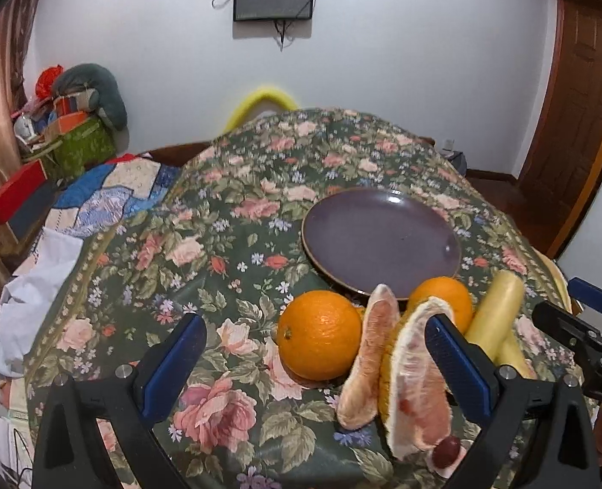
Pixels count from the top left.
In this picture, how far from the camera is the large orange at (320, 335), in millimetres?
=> around 163 millimetres
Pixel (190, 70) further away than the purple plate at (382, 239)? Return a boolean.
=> true
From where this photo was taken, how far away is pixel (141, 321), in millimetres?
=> around 202 millimetres
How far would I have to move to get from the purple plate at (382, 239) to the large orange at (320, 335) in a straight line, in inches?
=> around 7.4 inches
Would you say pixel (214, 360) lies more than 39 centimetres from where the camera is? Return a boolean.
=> false
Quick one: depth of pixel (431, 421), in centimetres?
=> around 13.0 centimetres
